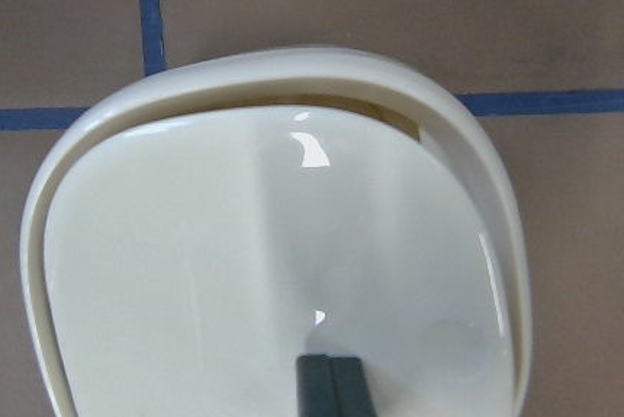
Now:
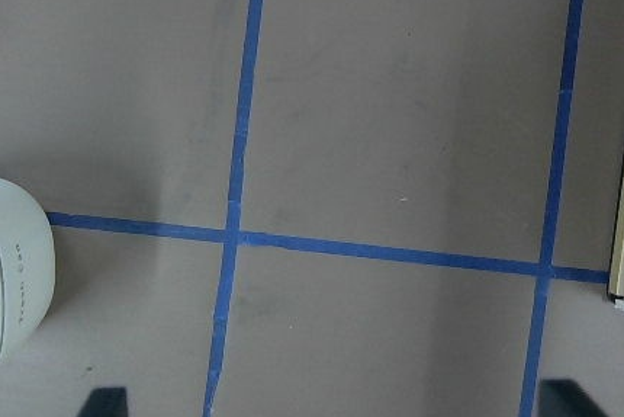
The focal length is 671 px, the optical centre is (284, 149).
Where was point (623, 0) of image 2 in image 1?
out of view
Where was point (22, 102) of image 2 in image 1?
out of view
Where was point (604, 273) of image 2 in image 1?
out of view
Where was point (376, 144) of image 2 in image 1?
out of view
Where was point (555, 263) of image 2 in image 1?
out of view
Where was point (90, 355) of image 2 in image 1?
hidden
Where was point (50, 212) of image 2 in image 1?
hidden
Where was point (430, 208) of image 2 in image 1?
out of view
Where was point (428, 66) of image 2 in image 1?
out of view
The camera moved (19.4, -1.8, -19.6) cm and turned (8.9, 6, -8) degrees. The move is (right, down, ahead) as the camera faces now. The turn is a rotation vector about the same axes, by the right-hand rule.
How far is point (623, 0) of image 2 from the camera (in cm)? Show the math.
Same point in image 1: out of view, so can't triangulate
Depth: about 49.5 cm
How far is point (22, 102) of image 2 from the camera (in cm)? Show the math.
Same point in image 1: out of view, so can't triangulate
Depth: about 48.7 cm
